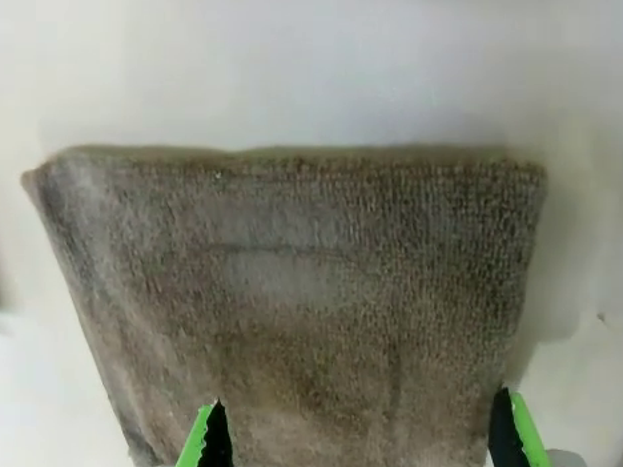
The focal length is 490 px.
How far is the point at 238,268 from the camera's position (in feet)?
0.468

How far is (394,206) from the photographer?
0.393 ft

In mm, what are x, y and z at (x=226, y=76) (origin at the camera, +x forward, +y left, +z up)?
(126, 22, 43)

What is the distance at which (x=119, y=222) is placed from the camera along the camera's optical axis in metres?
0.146

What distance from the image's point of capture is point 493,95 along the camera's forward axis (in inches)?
4.32

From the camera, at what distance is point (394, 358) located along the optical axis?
0.457 feet

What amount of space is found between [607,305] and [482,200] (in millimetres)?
53

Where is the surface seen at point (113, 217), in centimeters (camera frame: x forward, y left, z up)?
(14.5, 6.2, 0.6)

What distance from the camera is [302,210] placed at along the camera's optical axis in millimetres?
127

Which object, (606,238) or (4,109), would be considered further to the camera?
(4,109)

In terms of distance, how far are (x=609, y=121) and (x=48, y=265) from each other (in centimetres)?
19.8

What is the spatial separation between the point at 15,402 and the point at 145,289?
6.49 inches

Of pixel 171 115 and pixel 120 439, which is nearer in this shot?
pixel 171 115

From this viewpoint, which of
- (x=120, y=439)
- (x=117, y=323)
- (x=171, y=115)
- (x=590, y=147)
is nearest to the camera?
(x=590, y=147)

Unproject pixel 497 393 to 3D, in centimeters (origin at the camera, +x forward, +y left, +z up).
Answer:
(13.2, -5.6, -4.6)

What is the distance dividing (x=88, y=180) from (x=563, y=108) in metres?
0.138

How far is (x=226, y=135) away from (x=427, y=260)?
0.211 feet

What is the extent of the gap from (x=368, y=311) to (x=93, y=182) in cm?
9.3

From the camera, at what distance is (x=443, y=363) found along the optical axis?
0.135 meters

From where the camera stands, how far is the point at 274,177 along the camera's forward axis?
124mm

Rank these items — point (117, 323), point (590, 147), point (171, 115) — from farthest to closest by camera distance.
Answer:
point (117, 323) → point (171, 115) → point (590, 147)

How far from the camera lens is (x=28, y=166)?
0.158 metres
